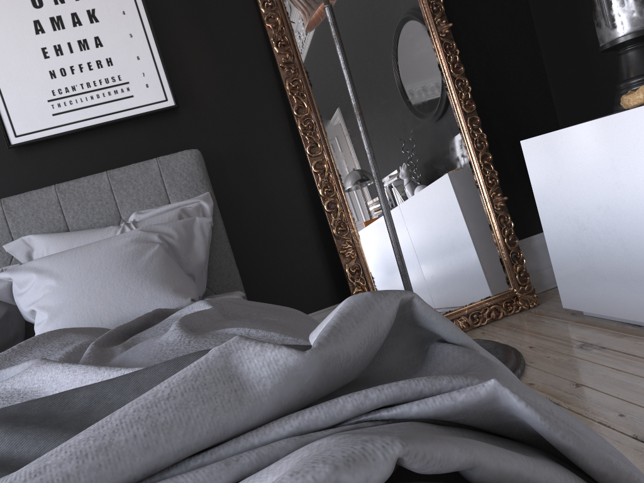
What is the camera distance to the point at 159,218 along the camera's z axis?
2469 mm

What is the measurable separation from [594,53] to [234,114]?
6.20ft

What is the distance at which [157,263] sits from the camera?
2.09 meters

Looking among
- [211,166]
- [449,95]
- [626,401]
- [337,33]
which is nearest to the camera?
[626,401]

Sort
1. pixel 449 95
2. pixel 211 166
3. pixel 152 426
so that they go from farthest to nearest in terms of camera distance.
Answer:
pixel 449 95
pixel 211 166
pixel 152 426

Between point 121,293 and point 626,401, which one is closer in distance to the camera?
point 626,401

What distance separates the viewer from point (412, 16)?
2989 millimetres

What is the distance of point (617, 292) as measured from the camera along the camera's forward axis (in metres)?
2.34

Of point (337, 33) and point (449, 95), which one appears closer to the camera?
point (337, 33)

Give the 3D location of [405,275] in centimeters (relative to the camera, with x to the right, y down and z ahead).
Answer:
(36, 10, 236)

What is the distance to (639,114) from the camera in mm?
1966

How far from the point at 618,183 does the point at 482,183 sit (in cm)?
90

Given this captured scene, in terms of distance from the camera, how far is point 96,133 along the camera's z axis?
8.79 feet

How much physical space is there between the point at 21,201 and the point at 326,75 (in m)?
1.57

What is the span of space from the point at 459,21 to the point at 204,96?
4.91ft

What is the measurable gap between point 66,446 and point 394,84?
2.73 m

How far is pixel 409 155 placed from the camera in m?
2.94

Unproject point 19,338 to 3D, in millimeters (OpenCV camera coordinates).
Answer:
(-1293, 367, 2381)

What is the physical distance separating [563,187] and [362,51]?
4.03 feet

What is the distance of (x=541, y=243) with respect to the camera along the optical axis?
129 inches

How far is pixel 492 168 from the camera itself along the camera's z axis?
3.01 meters

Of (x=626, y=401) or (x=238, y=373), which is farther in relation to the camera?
(x=626, y=401)

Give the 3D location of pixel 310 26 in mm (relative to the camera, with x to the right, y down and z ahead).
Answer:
(-60, -1159, 2860)
